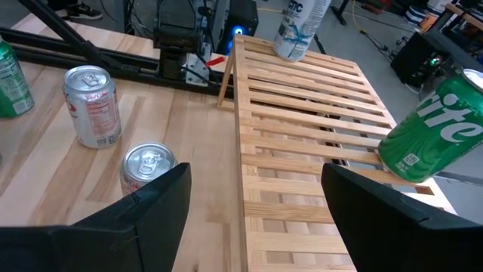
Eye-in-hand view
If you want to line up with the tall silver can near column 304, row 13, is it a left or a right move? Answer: Right.
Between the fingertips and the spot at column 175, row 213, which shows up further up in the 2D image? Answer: The fingertips.
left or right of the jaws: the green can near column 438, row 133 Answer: Right.
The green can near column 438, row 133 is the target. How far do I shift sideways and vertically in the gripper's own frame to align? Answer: Right by 18.3 centimetres / down by 2.7 centimetres.
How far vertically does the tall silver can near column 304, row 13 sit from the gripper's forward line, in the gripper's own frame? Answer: Up by 9.4 centimetres.
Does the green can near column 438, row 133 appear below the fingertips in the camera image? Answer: No.
